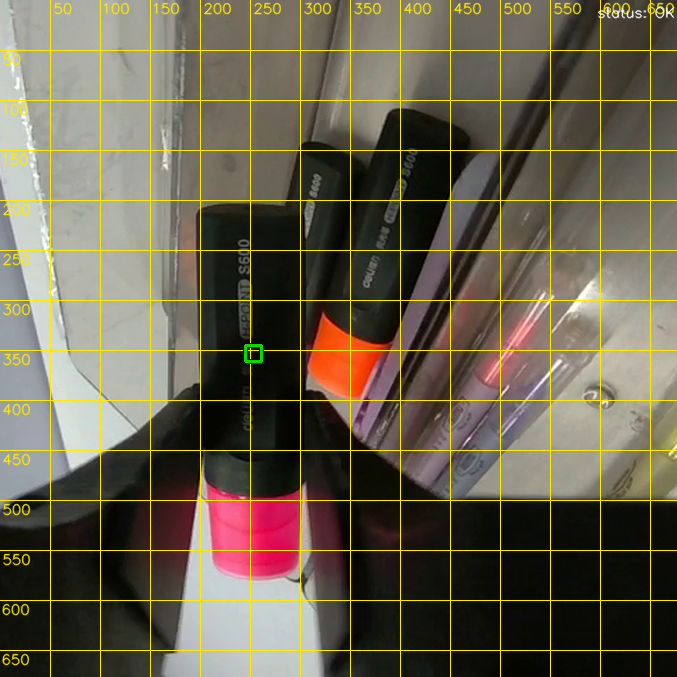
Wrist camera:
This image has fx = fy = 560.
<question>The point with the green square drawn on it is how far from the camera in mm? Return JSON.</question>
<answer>{"value_mm": 127}</answer>
